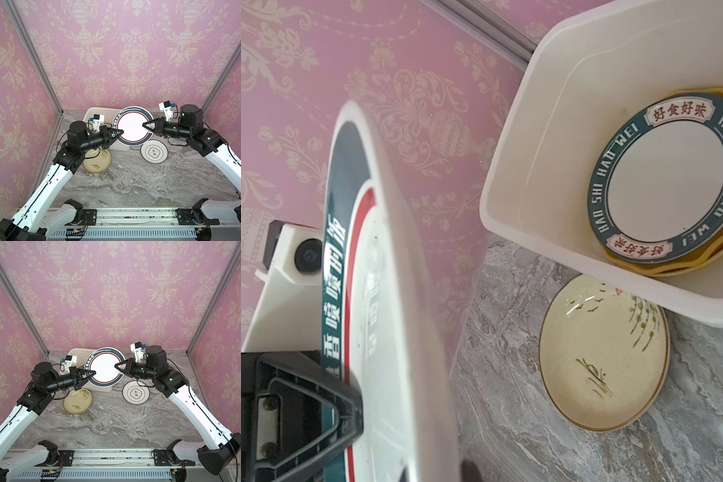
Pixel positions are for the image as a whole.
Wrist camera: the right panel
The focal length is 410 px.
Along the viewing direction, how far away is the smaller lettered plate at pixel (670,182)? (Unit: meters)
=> 0.475 m
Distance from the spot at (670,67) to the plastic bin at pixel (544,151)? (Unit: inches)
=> 5.9 in
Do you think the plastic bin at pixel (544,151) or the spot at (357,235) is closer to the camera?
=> the spot at (357,235)
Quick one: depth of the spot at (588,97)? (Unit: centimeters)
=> 53.0 cm
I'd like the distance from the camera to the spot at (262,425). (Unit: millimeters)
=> 196 mm
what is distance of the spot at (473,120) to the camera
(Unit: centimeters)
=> 82.5 cm
